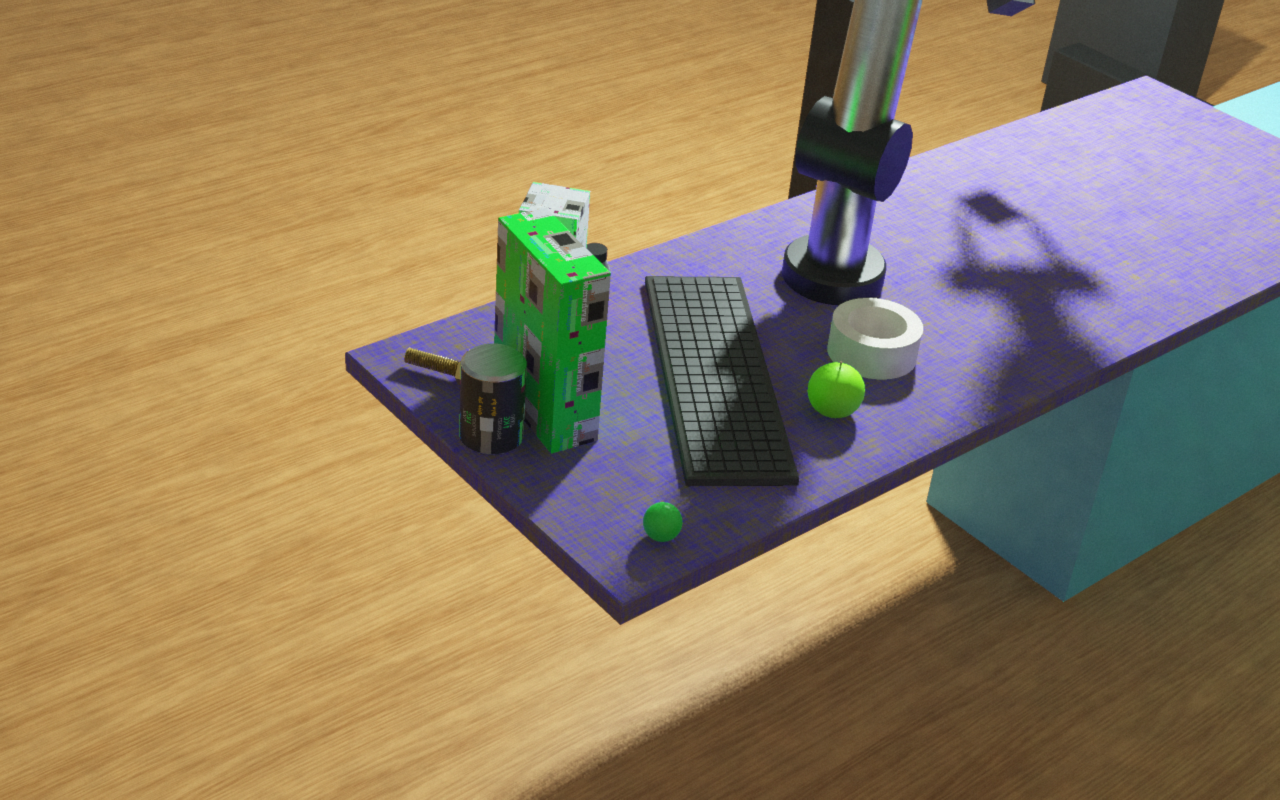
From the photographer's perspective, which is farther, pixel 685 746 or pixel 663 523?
pixel 685 746

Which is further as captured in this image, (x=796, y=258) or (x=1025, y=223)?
(x=1025, y=223)

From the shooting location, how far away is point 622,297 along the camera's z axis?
87.13 inches

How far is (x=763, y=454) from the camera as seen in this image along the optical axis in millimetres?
1929

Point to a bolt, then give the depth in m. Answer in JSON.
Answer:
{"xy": [433, 362], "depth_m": 2.023}

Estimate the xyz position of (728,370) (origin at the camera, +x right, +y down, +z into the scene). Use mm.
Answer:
(109, -36, 2063)

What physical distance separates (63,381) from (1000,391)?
189.2 cm

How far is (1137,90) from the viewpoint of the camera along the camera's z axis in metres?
2.885

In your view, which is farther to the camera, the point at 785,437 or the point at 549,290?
the point at 785,437

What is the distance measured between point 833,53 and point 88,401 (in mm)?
1550

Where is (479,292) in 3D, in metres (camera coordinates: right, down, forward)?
(-0.341, -0.228, 3.558)

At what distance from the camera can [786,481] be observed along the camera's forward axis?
190.7 cm

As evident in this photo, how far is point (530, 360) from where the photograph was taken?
1.915m

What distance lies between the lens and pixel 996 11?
2.478 m

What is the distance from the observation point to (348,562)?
111.63 inches

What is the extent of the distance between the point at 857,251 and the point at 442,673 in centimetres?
96.3

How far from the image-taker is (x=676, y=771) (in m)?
2.514

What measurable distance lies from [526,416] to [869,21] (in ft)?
2.123
